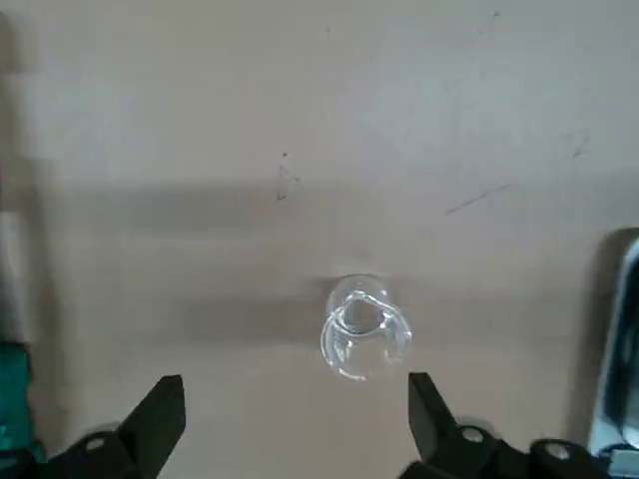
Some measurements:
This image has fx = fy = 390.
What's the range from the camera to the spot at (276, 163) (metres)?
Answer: It's roughly 0.257 metres from the lens.
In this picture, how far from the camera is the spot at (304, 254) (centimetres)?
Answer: It's about 26.9 centimetres away.
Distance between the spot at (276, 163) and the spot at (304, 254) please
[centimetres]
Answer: Approximately 6.5 centimetres.
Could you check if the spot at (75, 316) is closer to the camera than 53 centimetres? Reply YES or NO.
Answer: YES
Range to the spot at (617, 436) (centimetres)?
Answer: 26.5 centimetres from the camera.
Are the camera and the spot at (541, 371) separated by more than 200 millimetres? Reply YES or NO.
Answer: YES
